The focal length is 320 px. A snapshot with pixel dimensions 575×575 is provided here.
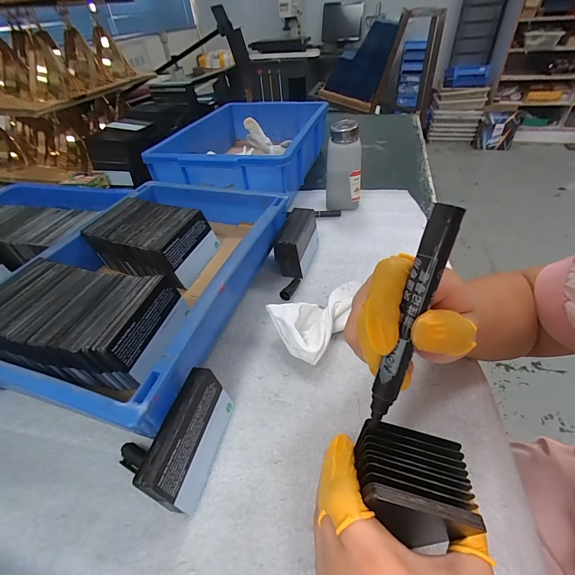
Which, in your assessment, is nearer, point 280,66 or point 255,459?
point 255,459

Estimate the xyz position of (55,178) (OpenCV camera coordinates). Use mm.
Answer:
(-482, -227, 666)

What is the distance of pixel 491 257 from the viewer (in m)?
1.583

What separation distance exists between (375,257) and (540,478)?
284 millimetres

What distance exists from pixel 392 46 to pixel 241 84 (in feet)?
3.324

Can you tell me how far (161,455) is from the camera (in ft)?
0.675

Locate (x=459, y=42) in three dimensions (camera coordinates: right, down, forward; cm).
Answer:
(116.6, -165.8, 217.6)

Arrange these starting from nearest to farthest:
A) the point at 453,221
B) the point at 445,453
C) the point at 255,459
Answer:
the point at 453,221, the point at 445,453, the point at 255,459

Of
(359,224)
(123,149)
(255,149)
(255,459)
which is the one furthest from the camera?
(255,149)

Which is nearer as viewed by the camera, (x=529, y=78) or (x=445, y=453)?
(x=445, y=453)

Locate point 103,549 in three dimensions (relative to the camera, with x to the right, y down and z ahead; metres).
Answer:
(-0.122, 0.173, 0.212)

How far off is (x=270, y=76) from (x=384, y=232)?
98.97 inches

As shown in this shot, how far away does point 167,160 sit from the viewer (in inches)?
19.33

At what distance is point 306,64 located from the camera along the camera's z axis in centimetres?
237.6

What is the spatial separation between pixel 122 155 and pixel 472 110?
8.552ft

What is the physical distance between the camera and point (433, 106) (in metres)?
2.372

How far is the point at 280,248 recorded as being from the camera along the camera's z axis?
38.1 centimetres

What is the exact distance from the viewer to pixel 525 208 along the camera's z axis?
70.17 inches

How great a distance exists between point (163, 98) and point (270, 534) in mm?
805

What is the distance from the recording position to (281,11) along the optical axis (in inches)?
86.99

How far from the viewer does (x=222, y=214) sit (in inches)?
17.30

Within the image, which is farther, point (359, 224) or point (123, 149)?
point (123, 149)

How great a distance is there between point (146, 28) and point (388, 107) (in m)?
1.809
